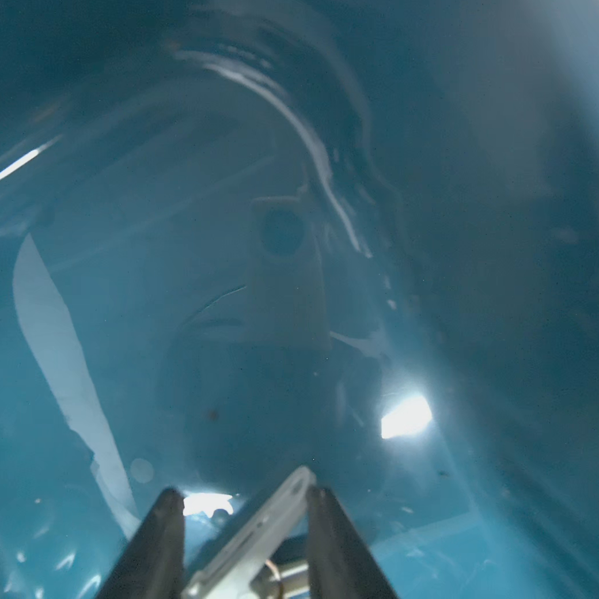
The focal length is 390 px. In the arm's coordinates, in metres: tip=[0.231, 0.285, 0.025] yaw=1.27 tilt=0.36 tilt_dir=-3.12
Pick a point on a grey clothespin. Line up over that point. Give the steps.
Grey clothespin: at (260, 529)
Spot straight below the gripper: (257, 457)
Offset right in the image ≈ 0.002 m
Offset up in the image ≈ -0.016 m
Image right, in the arm's axes = (cos(yaw), sin(yaw)) = (cos(1.27), sin(1.27)) = (0.296, 0.955)
Image up, in the arm's axes = (-sin(yaw), cos(yaw)) = (-0.955, 0.296)
Move = offset right × image right + offset up × image up = 0.002 × (0.296, 0.955) + (-0.016) × (-0.955, 0.296) = (0.016, -0.003) m
New position = tip + move = (0.231, 0.285) + (0.016, -0.003) = (0.247, 0.282) m
Length of the move = √(0.016² + (-0.003)²) = 0.016 m
Lined up to begin with (within 0.02 m)? 0.016 < 0.02, so yes
